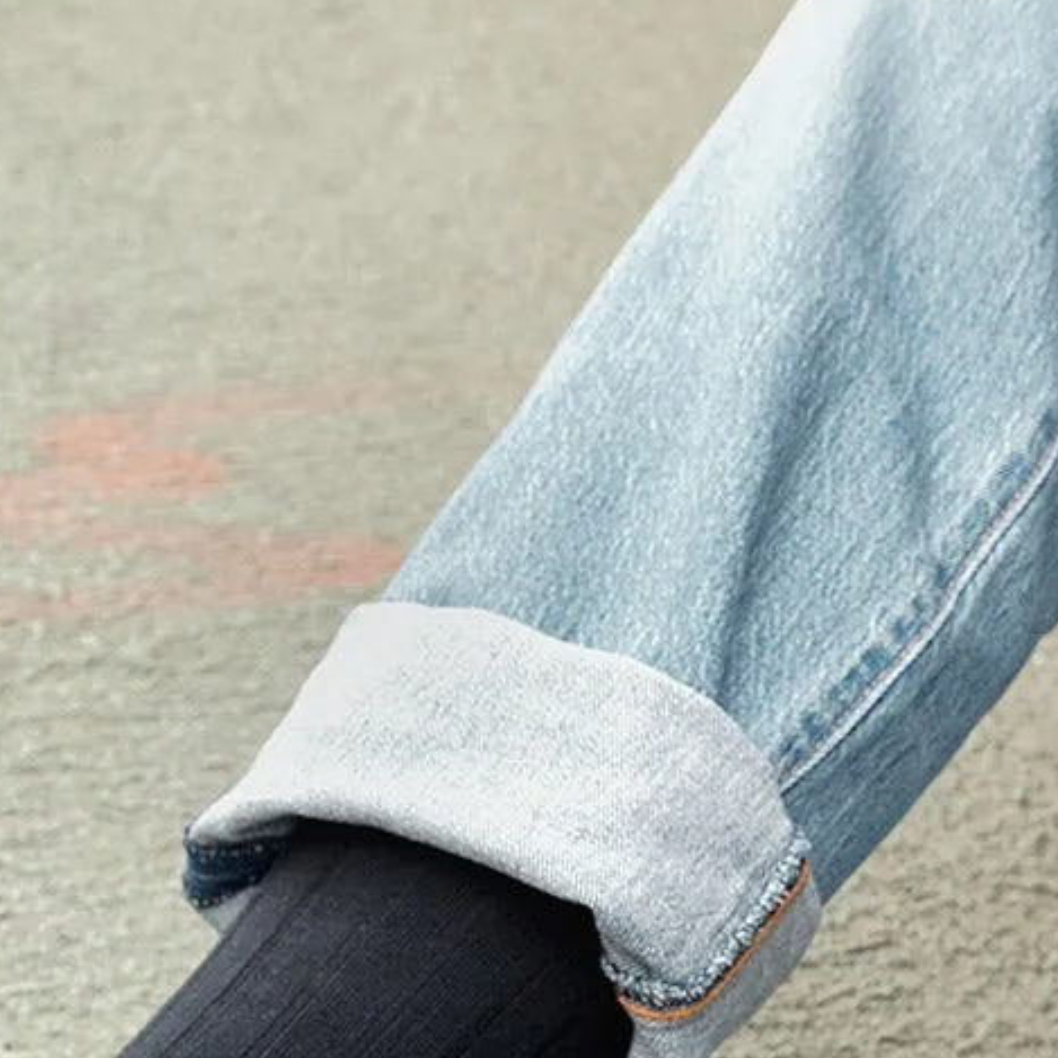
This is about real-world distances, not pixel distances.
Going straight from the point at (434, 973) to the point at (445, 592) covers 0.1 m.
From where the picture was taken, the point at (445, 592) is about 1.3 m away.
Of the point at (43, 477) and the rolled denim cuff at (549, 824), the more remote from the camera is the point at (43, 477).
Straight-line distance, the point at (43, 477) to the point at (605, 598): 0.6 m.
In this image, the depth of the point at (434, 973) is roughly 1.3 m.
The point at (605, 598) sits 1.3 m from the camera.
